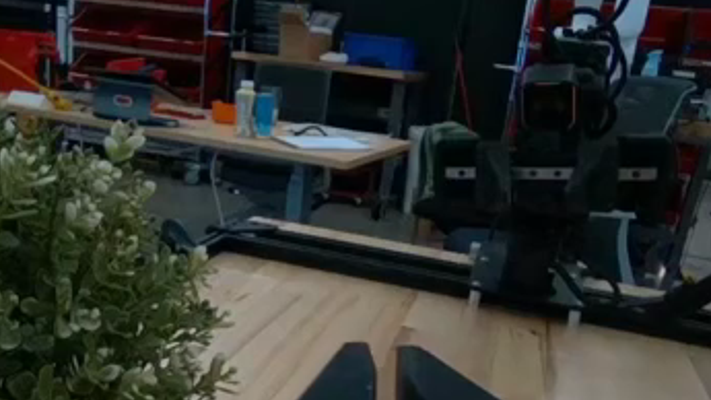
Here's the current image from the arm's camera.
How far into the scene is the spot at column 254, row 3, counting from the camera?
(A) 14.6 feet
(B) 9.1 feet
(A)
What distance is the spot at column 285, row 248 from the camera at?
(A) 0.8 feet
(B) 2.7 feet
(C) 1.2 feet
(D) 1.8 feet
(B)
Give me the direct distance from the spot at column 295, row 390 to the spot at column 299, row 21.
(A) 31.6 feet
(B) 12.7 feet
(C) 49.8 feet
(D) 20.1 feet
(B)
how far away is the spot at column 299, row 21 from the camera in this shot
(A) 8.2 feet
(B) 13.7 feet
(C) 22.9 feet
(B)
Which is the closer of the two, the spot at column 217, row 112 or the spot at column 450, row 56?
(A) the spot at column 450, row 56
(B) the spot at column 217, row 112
(B)
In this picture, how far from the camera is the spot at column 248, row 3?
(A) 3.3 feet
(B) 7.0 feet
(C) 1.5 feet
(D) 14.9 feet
(D)
